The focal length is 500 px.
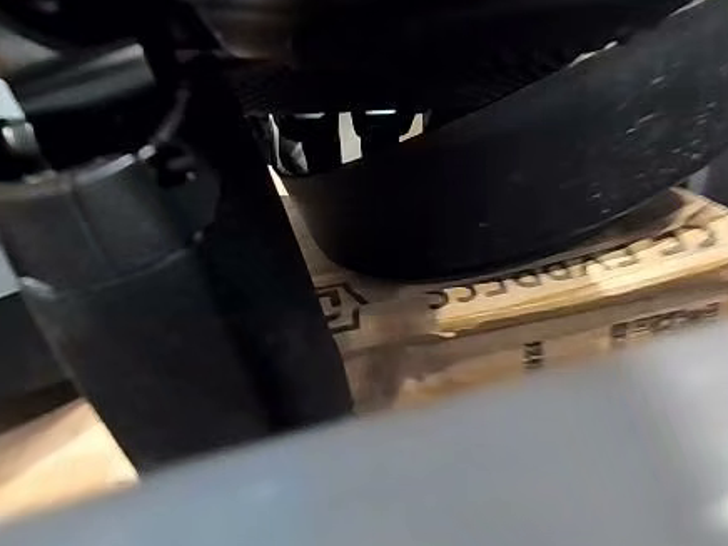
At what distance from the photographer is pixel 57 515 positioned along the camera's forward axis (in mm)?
104

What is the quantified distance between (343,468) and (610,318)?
63mm

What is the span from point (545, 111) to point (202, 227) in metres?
0.061

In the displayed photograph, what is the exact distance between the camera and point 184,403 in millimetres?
70

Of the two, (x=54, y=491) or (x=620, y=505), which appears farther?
(x=54, y=491)

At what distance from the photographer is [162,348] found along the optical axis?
0.065 metres

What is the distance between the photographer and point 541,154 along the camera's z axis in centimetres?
9.2

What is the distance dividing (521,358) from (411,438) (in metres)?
0.031

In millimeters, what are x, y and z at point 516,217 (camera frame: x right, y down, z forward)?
(29, -11, 100)

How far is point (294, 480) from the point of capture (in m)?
0.079

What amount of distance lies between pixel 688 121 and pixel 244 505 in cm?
10.1

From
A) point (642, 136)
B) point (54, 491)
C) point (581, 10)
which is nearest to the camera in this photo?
point (581, 10)

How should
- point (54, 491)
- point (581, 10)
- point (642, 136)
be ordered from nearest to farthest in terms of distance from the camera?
point (581, 10) < point (642, 136) < point (54, 491)

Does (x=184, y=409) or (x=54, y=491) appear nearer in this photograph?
(x=184, y=409)

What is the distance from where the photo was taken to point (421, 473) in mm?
91

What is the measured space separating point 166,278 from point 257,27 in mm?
32

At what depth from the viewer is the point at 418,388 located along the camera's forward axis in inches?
4.46

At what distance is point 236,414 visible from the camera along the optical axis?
7.4 centimetres

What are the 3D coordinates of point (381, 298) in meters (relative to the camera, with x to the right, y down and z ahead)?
(0.003, 0.005, 0.109)

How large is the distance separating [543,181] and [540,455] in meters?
0.051

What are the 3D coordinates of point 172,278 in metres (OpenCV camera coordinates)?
(-0.024, 0.001, 0.061)

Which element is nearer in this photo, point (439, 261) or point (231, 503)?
point (231, 503)

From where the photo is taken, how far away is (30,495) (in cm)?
13.6
